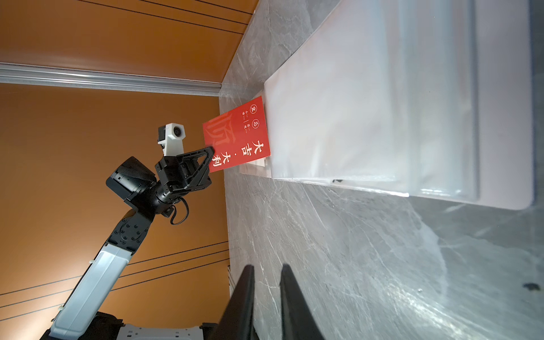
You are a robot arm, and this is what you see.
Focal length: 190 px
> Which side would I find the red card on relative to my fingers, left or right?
left
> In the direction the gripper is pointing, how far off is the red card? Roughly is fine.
10 inches
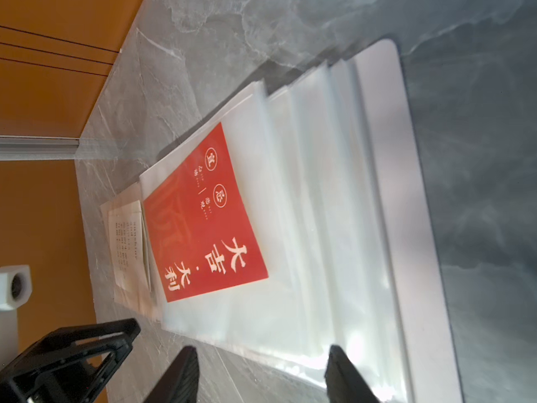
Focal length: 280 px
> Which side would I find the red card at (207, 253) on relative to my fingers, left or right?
left
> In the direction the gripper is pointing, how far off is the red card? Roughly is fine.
4 inches
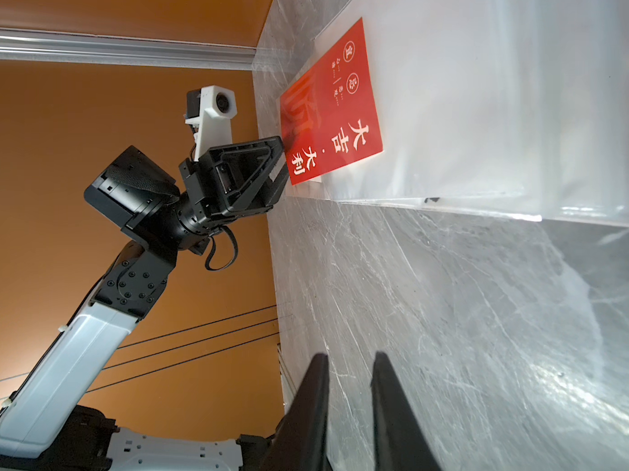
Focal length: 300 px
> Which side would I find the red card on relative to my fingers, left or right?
left
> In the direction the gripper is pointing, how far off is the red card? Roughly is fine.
8 inches
